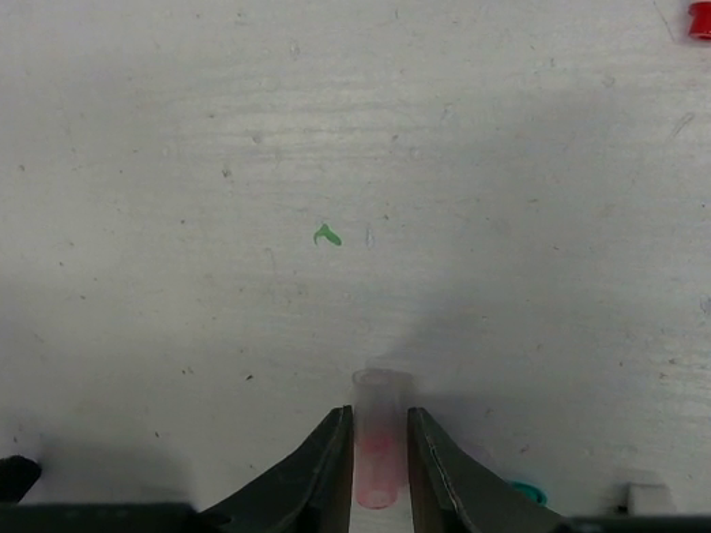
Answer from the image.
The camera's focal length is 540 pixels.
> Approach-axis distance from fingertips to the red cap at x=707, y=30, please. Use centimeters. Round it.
3 cm
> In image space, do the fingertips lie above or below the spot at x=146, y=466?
above
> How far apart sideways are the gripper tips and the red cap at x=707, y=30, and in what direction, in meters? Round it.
right: 0.06 m
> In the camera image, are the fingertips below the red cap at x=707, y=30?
yes
